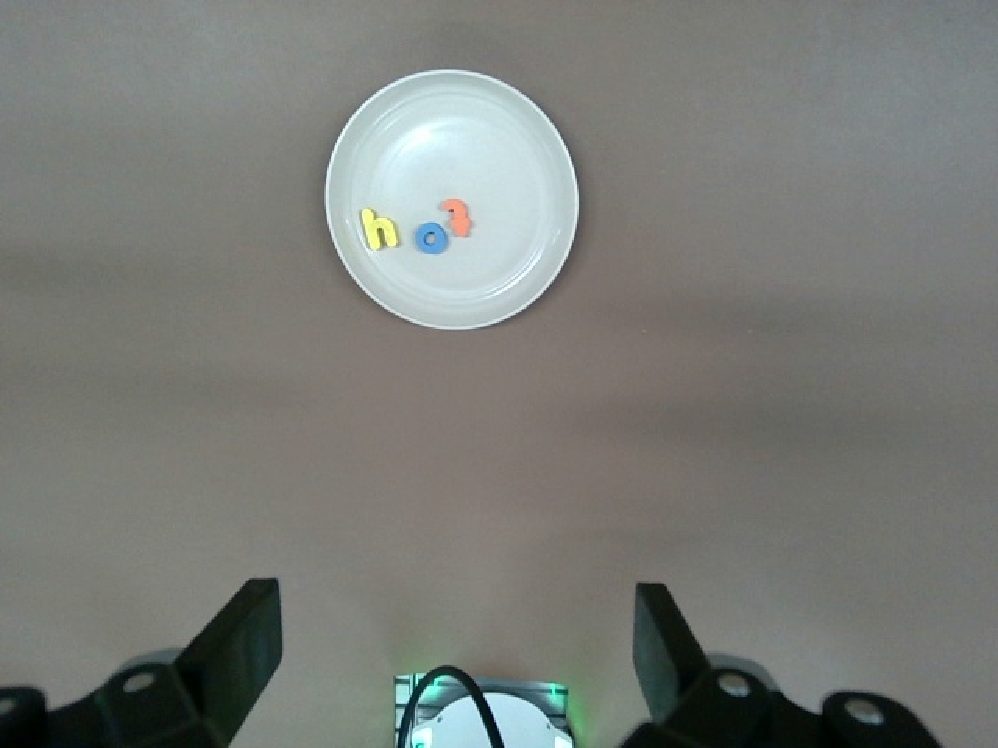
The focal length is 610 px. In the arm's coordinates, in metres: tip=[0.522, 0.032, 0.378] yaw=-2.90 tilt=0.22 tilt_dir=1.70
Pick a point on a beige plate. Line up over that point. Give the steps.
Beige plate: pixel (468, 139)
Where the gripper would land: (495, 304)
Gap right in the picture ≈ -0.020 m
Gap up in the picture ≈ 0.132 m
Picture right, in the arm's axes = (cos(yaw), sin(yaw)) = (cos(-2.90), sin(-2.90)) = (-0.971, -0.239)
Picture up, in the arm's axes = (-sin(yaw), cos(yaw)) = (0.239, -0.971)
Move = gap right × picture right + gap up × picture up = -0.020 × (-0.971, -0.239) + 0.132 × (0.239, -0.971) = (0.051, -0.123) m
Goal = tip + move = (0.522, 0.032) + (0.051, -0.123) = (0.573, -0.091) m
Distance to move = √(0.051² + (-0.123)²) = 0.133 m
Already lined up (within 0.02 m)? 0.133 ≥ 0.02, so no
